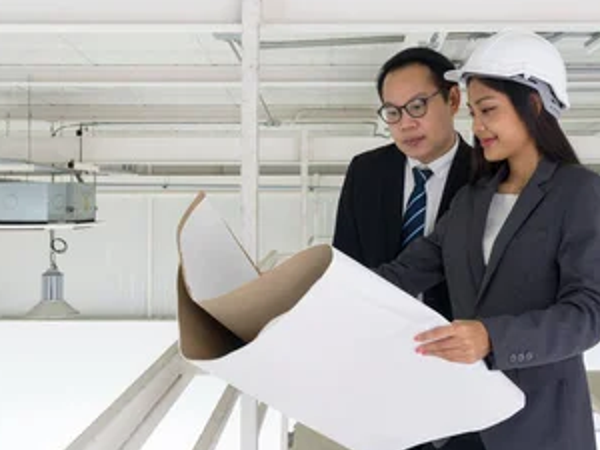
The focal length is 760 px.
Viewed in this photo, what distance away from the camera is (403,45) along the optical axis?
4.50 m

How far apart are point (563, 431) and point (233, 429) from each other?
23.1ft

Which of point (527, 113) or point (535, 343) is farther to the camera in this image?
point (527, 113)

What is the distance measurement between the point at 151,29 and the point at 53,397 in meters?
7.57

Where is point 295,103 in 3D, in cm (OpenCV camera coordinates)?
(-4, -115, 727)

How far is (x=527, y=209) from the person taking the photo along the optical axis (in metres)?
1.17

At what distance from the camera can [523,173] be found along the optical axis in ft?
4.11

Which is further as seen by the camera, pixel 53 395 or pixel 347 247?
pixel 53 395

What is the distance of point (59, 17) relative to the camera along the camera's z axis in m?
1.64

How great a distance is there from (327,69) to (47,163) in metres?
2.71

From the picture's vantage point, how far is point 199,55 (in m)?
5.12

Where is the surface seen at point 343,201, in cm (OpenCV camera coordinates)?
(10, -5, 167)

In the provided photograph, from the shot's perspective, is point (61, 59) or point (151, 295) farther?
point (151, 295)

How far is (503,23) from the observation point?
5.11 ft

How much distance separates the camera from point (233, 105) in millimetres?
7286

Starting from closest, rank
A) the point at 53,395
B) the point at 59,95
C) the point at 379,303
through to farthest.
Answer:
1. the point at 379,303
2. the point at 59,95
3. the point at 53,395

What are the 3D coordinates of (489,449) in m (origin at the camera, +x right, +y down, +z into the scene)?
(0.30, 0.35, 1.17)

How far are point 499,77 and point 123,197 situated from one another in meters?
12.3

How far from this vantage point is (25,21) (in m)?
1.64

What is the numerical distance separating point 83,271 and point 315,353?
504 inches

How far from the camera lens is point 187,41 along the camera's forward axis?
4.77 meters

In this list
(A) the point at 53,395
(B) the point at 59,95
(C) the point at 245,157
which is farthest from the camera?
(A) the point at 53,395

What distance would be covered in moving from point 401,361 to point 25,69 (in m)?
5.30
